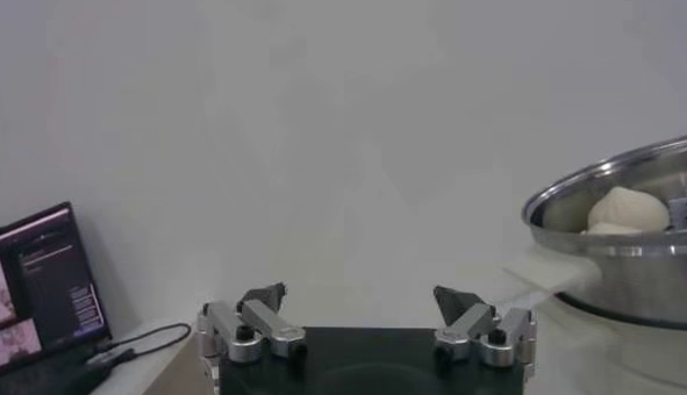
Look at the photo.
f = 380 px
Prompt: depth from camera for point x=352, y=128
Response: 26.1 in

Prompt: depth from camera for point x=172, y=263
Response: 27.8 in

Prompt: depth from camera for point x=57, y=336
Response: 26.5 in

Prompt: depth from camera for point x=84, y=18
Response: 26.1 in

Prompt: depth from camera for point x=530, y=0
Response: 24.3 in

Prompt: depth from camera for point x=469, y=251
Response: 26.5 in

